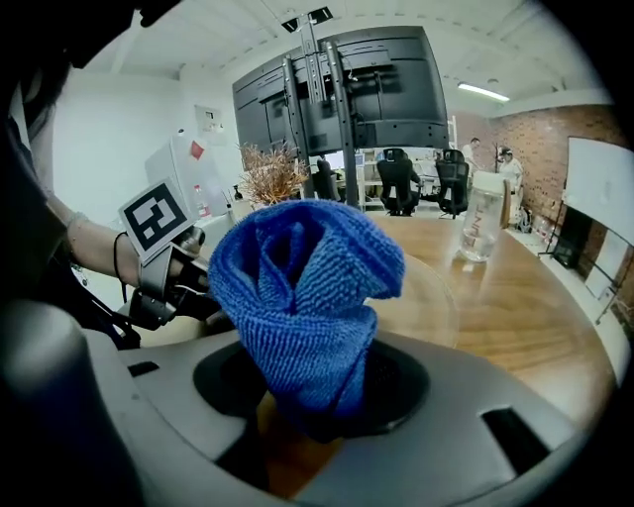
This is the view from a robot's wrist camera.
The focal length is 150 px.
Operator: The spot at pixel column 424, row 211 and the plate at column 421, row 298: distance?
1. 636 millimeters
2. 1346 millimeters
3. 2848 millimeters
Robot: 3
Operator: Measure the spot at pixel column 430, row 334 to the spot at pixel column 348, row 147, straight line.
1. 279 millimeters
2. 425 millimeters
3. 981 millimeters
4. 646 millimeters
Robot: 4
Operator: Estimate the depth separation of the spot at pixel column 217, row 226 relative to the spot at pixel column 348, row 147.
1. 780 millimeters
2. 497 millimeters
3. 316 millimeters
Robot: 3
